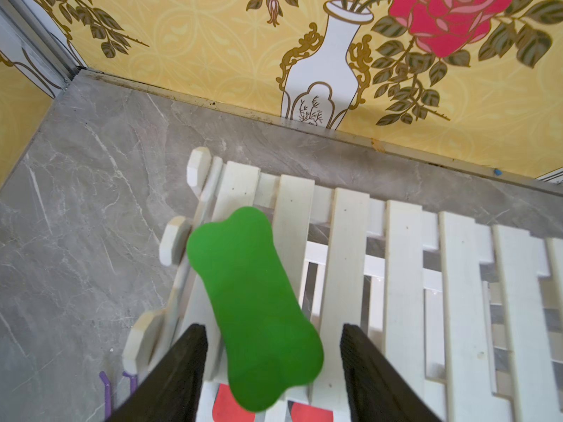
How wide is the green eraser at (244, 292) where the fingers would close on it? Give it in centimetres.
My estimate is 3.3 cm.
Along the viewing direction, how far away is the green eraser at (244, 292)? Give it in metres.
Around 0.099 m.
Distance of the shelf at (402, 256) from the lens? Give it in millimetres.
The camera is 128 mm from the shelf at (402, 256).
